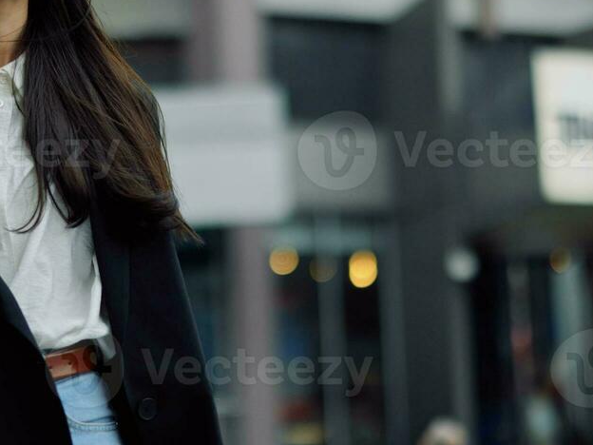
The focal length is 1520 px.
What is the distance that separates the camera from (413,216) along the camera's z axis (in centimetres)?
1865

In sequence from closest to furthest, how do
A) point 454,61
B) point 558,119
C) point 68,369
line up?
point 68,369, point 558,119, point 454,61

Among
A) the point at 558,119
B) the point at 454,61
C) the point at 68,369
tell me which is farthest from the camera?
the point at 454,61

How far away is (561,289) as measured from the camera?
20.3 m

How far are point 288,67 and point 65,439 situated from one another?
54.6 feet

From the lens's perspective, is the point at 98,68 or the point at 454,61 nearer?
the point at 98,68

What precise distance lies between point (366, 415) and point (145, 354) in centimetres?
1668

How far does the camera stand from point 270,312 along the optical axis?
17194 mm

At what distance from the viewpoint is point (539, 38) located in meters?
19.9

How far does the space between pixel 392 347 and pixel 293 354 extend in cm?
139

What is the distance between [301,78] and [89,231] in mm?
16483

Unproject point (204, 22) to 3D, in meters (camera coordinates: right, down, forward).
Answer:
(-1.03, -2.27, 17.16)

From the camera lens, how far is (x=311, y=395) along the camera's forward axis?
18.2 metres

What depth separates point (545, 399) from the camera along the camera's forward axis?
66.0 feet

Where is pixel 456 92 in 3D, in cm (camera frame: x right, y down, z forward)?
(190, -155, 1837)

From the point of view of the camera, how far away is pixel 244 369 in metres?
16.8

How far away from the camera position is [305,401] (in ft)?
59.5

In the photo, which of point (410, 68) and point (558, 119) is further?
point (410, 68)

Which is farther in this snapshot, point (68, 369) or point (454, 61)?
point (454, 61)

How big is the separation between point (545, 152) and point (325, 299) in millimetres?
3971

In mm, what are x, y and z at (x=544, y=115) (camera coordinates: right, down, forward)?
(2451, -1067, 15408)

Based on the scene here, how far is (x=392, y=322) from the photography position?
18959 millimetres

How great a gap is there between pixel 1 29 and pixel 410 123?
16818 mm
